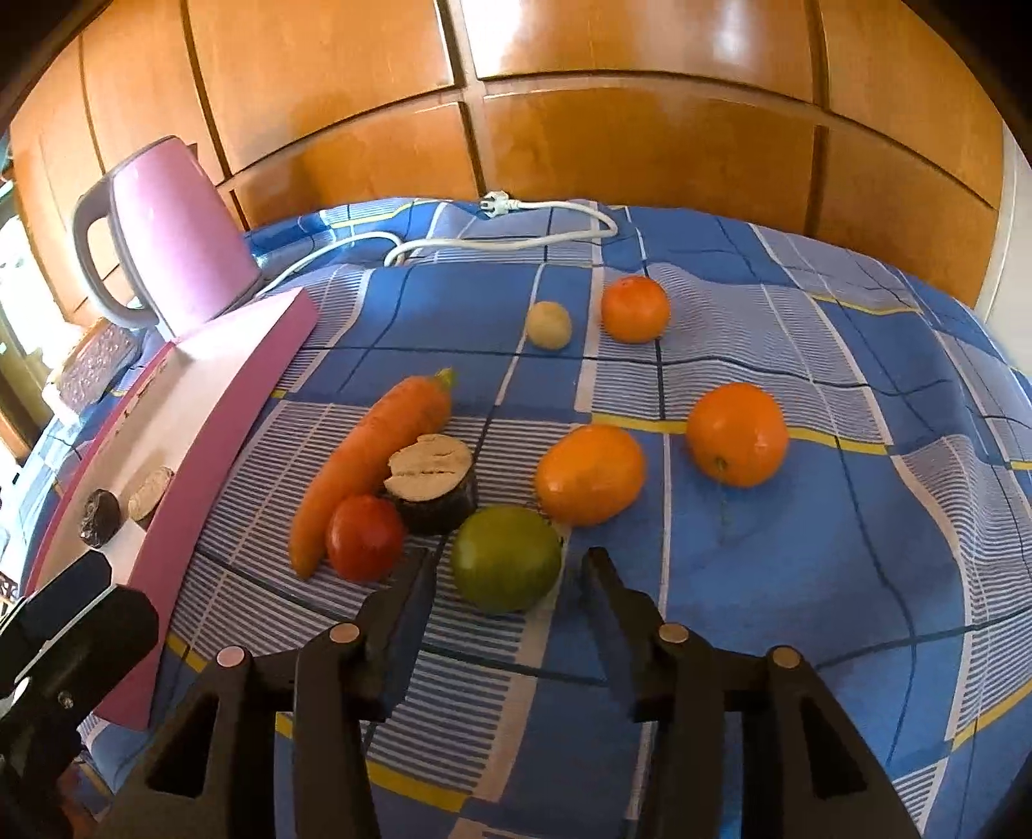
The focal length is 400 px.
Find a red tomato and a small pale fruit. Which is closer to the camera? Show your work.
Red tomato: pixel (367, 531), depth ≈ 12.3 cm
Small pale fruit: pixel (549, 327), depth ≈ 20.3 cm
Comparison: 12.3 < 20.3
Answer: red tomato
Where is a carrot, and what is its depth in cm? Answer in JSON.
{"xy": [417, 406], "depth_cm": 16.0}
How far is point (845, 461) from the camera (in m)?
0.135
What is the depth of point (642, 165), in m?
0.323
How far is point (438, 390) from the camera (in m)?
0.168
